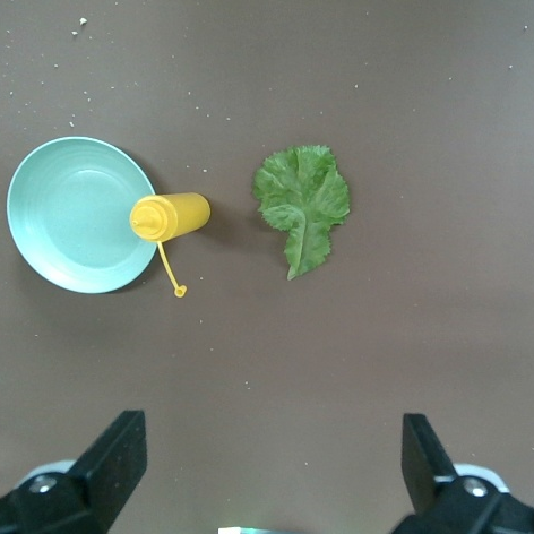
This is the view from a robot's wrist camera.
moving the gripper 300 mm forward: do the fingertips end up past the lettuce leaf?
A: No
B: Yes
A
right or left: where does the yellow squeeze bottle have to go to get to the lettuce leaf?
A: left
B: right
B
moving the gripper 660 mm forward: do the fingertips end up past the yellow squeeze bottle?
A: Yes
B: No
A
